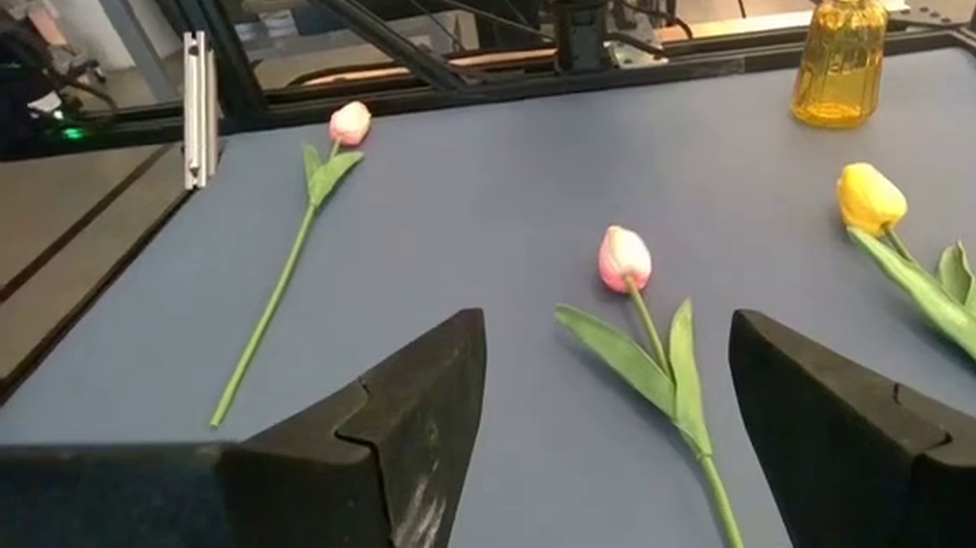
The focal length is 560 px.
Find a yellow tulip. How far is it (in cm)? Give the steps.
Pixel: (871, 200)
Edges: (842, 176), (892, 226)
Apparent size = sqrt((892 - 842)^2 + (226 - 176)^2) = 71 px
Actual size ≈ 4.2 cm
Depth = focal length * actual size / apparent size = 560 * 4.2 / 71 = 33.1 cm
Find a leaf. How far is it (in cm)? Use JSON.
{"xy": [611, 343], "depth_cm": 28.3}
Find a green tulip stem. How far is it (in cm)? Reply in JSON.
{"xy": [630, 283], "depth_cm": 31.8}
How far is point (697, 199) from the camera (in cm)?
40.2
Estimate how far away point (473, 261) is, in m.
0.374
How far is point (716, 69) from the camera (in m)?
0.563
